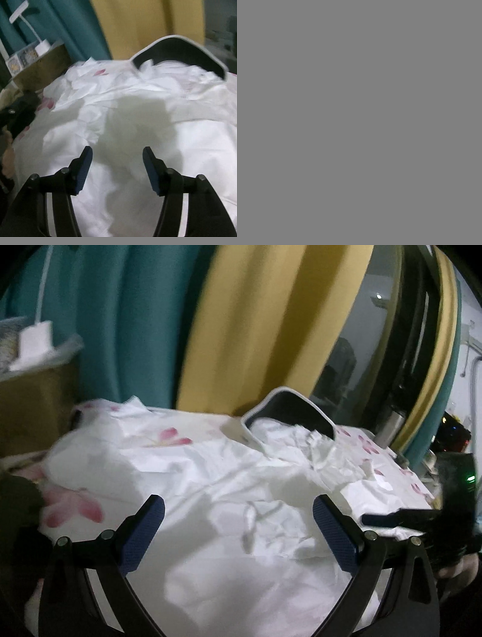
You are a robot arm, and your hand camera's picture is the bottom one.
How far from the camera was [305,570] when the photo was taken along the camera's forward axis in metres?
0.17

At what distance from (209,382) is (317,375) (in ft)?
0.85

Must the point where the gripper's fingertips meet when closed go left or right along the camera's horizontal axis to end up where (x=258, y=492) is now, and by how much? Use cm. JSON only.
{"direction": "right", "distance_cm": 2.8}

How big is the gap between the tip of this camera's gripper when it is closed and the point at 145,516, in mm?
68

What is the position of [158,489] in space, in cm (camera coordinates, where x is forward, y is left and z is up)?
(20.9, 9.9, -5.7)

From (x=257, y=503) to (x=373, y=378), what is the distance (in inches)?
46.85

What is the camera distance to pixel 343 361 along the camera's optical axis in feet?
2.67

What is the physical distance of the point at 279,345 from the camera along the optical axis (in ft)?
1.21

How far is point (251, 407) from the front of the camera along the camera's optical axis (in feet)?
1.57

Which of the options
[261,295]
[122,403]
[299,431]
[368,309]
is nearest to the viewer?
[261,295]

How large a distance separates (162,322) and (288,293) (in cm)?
27.1

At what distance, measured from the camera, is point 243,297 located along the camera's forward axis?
239 mm

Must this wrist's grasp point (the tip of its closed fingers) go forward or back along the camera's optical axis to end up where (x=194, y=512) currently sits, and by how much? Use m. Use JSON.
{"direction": "forward", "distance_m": 0.067}

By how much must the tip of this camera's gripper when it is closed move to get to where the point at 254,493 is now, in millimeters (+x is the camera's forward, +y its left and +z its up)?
(123, -23, -36)

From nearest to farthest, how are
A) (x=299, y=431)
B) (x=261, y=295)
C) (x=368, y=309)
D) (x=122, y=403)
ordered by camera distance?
(x=261, y=295) → (x=122, y=403) → (x=299, y=431) → (x=368, y=309)

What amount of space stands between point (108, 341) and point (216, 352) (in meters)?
0.21

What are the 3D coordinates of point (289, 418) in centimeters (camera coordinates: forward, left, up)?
(43.3, -12.4, 5.9)

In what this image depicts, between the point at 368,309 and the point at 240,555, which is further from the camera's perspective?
the point at 368,309

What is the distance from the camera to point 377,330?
0.75 m

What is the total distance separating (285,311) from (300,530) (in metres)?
0.42

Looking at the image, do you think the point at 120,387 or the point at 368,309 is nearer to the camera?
the point at 120,387

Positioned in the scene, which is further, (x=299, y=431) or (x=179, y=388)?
(x=299, y=431)

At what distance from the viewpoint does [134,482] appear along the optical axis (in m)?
0.20

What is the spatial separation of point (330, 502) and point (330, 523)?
1.3 cm

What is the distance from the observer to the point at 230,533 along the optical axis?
187 mm

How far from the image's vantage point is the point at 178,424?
1.121 ft

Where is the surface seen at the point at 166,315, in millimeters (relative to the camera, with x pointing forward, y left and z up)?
(255, 127, 227)
